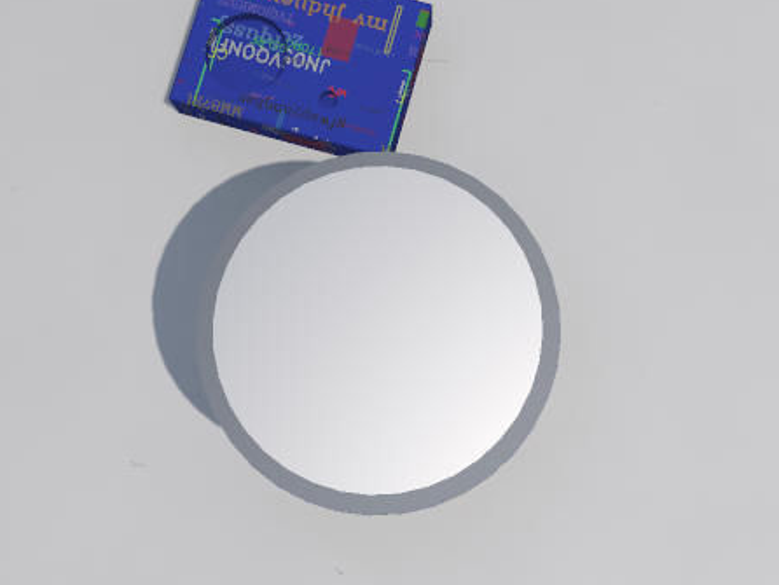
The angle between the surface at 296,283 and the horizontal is 0°.
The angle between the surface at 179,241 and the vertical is 90°.
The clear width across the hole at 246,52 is 2.3 centimeters.
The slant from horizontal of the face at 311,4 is 0°.
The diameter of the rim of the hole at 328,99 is 0.5 centimeters.
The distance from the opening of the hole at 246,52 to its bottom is 0.6 centimeters.
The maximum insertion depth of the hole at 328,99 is 0.3 centimeters.
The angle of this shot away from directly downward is 7°.
